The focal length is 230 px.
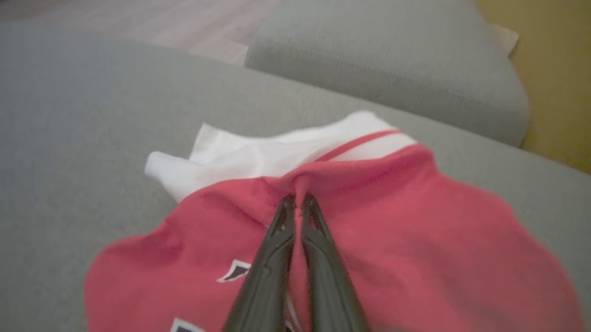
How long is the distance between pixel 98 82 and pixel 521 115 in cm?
62.0

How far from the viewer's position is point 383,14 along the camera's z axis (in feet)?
1.502

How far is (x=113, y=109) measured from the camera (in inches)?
7.61

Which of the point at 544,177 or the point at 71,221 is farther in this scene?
the point at 544,177

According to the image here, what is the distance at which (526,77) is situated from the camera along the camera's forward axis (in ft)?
1.553

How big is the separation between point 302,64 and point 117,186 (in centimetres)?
36.2

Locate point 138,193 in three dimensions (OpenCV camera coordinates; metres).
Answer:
(-0.103, 0.006, 0.147)

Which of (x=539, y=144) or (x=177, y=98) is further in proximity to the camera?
(x=539, y=144)

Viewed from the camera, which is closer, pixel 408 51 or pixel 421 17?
pixel 408 51

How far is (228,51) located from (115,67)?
920mm

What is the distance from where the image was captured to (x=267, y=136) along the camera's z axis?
7.65 inches

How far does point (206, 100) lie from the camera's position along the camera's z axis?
0.715 feet

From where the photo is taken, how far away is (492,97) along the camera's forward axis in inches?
14.90

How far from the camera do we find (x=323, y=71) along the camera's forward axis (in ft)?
1.327

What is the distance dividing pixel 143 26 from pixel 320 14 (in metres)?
1.118

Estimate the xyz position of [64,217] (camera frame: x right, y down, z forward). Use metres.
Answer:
(-0.141, 0.020, 0.133)

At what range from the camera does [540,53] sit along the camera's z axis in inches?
17.75
